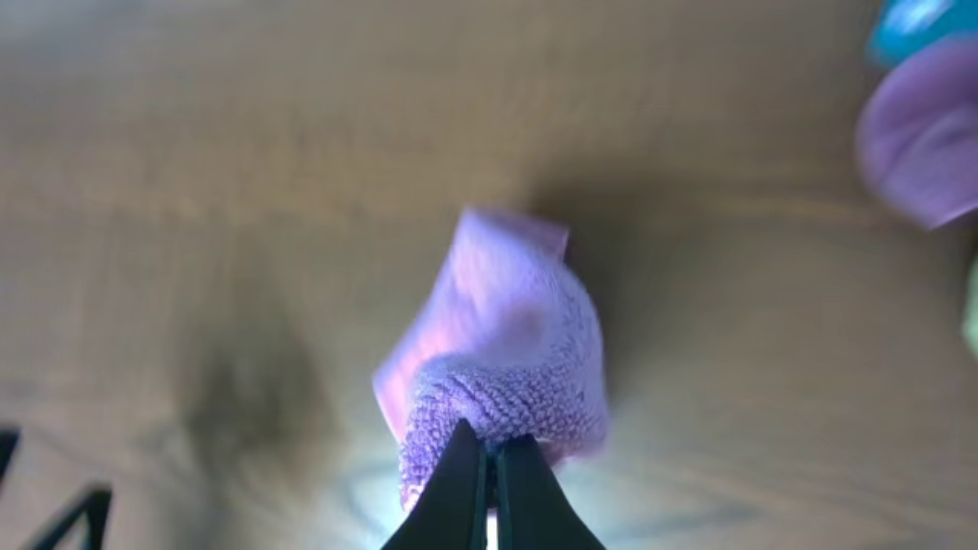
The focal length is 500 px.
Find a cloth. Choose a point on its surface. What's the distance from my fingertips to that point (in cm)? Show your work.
Where the fingertips would meet: at (483, 454), depth: about 9.5 cm
Cloth: at (919, 124), depth: about 27.7 cm
Ahead = object depth - fingertip depth = 27.7 - 9.5 = 18.2 cm
Right of the fingertips: about 24.5 cm
Down from the fingertips: about -11.9 cm
Distance = sqrt(ahead^2 + right^2 + down^2) = sqrt(18.2^2 + 24.5^2 + (-11.9)^2) = 32.8 cm
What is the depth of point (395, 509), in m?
0.37
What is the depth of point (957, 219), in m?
0.29
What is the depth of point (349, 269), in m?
0.42
